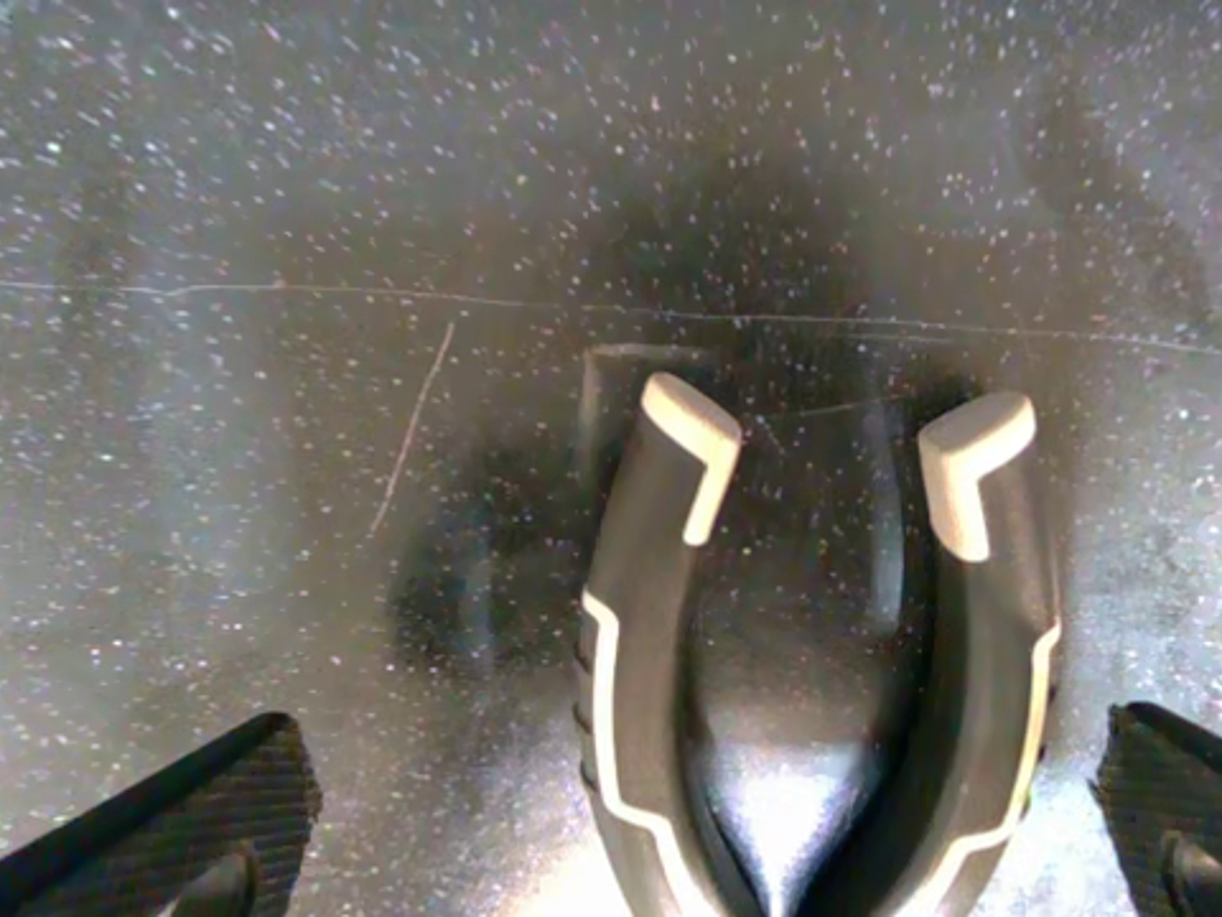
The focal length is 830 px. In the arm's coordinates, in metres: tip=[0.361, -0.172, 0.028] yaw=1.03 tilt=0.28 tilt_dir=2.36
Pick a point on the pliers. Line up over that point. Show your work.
Pliers: at (912, 864)
Where the gripper would land: (689, 743)
Gap right in the image ≈ 0.028 m
Gap up in the image ≈ -0.016 m
Image right, in the arm's axes = (cos(yaw), sin(yaw)) = (cos(1.03), sin(1.03)) = (0.515, 0.857)
Image up, in the arm's axes = (-sin(yaw), cos(yaw)) = (-0.857, 0.515)
Move = gap right × image right + gap up × image up = 0.028 × (0.515, 0.857) + (-0.016) × (-0.857, 0.515) = (0.028, 0.016) m
Target = tip + move = (0.361, -0.172) + (0.028, 0.016) = (0.389, -0.156) m
Distance to move = √(0.028² + 0.016²) = 0.032 m
Lined up to begin with (within 0.02 m)? 0.032 ≥ 0.02, so no
